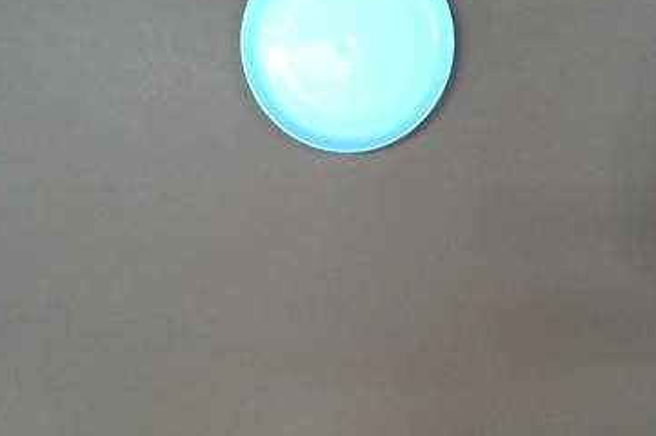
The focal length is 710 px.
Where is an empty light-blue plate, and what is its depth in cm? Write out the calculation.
Position in the image: (347, 40)
Opposite edges: (240, 42), (455, 42)
Span in pixels = 455 − 240 = 215 px
True span ≈ 18.6 cm
Depth = focal length × true span ÷ span in pixels = 710 × 18.6 ÷ 215 = 61.4 cm
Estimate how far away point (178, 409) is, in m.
0.693
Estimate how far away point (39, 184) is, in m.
0.660
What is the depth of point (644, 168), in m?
0.629
